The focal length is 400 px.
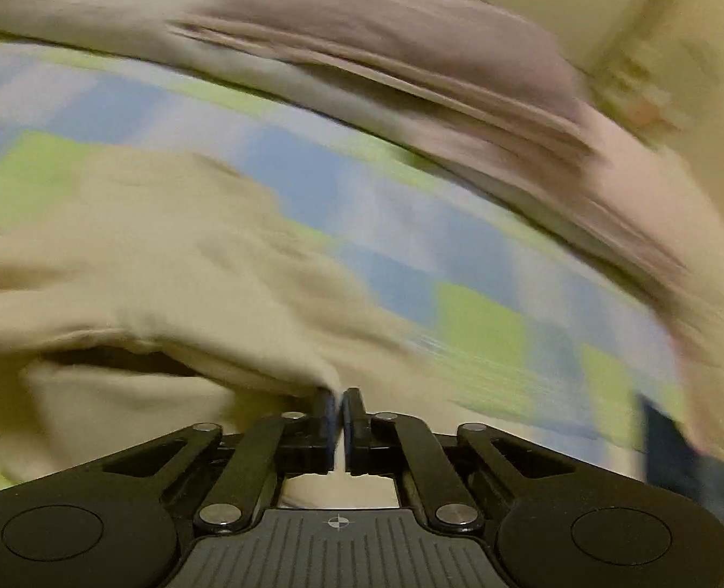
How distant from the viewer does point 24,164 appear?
1.073 feet

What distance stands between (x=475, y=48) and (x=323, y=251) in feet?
1.461

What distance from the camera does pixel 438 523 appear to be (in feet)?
0.188

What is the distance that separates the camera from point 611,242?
70.7 centimetres

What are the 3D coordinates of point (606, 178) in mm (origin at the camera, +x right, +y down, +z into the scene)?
(470, -221, 650)

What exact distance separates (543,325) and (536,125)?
0.342 meters

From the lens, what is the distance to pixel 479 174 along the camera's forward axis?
0.663 m

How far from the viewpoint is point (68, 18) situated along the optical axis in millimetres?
443

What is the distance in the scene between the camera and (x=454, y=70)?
0.575 meters

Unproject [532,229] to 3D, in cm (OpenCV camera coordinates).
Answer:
(30.6, -11.6, 67.5)

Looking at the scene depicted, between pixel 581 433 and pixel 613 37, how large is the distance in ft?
7.160

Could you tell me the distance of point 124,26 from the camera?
48.2 centimetres

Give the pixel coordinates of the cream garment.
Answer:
[166,273]

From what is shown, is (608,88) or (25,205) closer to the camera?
(25,205)

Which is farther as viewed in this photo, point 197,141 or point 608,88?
point 608,88

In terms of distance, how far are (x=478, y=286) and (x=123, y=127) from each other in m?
0.509

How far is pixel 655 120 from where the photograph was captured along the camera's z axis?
122.8 cm

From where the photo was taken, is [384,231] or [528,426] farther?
[384,231]
